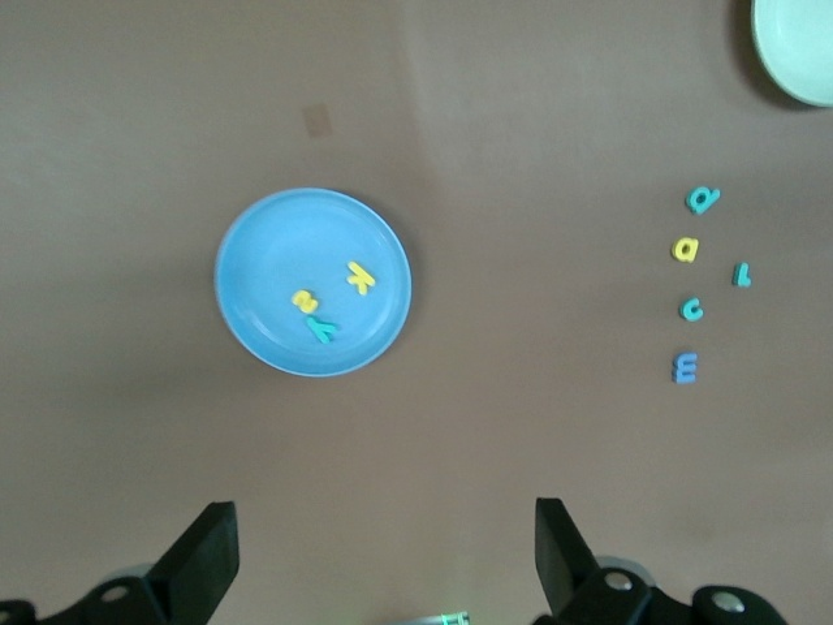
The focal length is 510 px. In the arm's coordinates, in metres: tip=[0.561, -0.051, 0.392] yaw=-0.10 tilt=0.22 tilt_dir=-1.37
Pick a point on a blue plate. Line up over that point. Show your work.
Blue plate: at (314, 272)
Spot straight below the gripper: (386, 270)
Error right in the image ≈ -0.076 m
Error up in the image ≈ 0.000 m
Image right, in the arm's axes = (cos(yaw), sin(yaw)) = (cos(-0.10), sin(-0.10)) = (0.995, -0.100)
Image up, in the arm's axes = (-sin(yaw), cos(yaw)) = (0.100, 0.995)
Move = error right × image right + error up × image up = -0.076 × (0.995, -0.100) + 0.000 × (0.100, 0.995) = (-0.076, 0.008) m
Target = tip + move = (0.561, -0.051) + (-0.076, 0.008) = (0.485, -0.043) m
Distance to move = √((-0.076)² + 0.008²) = 0.076 m
Lined up before moving (within 0.02 m)? 0.076 ≥ 0.02, so no
